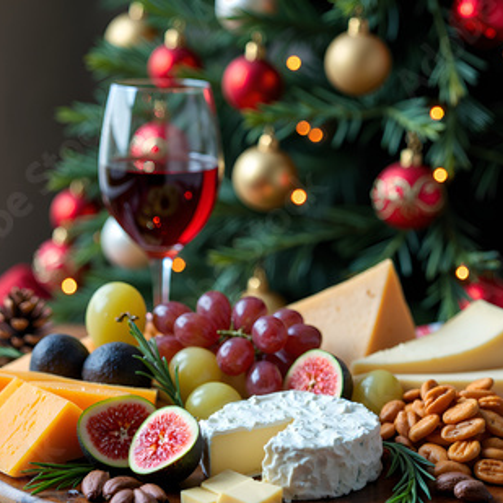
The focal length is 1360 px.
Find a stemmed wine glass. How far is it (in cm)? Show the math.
Location: (160, 166)
Opposite edges: (157, 82), (160, 301)
Apparent size = sqrt((160 - 157)^2 + (301 - 82)^2) = 219 px
True size ≈ 16.1 cm
Distance = focal length * true size / apparent size = 1360 * 16.1 / 219 = 100.0 cm
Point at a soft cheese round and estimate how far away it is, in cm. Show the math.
Location: (308, 441)
Opposite edges: (214, 414), (381, 463)
Apparent size = sqrt((381 - 214)^2 + (463 - 414)^2) = 174 px
True size ≈ 10.2 cm
Distance = focal length * true size / apparent size = 1360 * 10.2 / 174 = 79.7 cm
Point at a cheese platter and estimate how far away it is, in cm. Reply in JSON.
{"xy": [280, 427], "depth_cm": 82.1}
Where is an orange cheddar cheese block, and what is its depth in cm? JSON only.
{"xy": [57, 386], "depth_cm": 86.1}
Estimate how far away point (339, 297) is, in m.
1.019
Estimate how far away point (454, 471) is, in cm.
80.2
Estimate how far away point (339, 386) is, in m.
0.881
